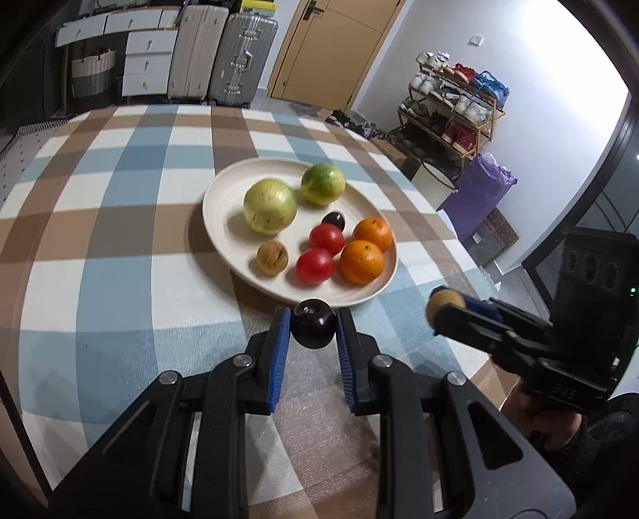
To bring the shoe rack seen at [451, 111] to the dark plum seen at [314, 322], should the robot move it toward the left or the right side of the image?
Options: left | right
left
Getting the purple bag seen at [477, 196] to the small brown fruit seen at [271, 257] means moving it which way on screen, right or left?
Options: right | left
left
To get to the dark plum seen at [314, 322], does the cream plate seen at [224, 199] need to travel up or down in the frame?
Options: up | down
down
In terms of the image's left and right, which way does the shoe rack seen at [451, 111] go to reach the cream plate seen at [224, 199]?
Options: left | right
left
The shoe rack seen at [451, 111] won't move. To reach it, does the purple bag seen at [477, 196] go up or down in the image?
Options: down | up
up
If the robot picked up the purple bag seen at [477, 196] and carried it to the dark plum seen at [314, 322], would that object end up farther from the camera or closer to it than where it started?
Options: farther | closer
closer
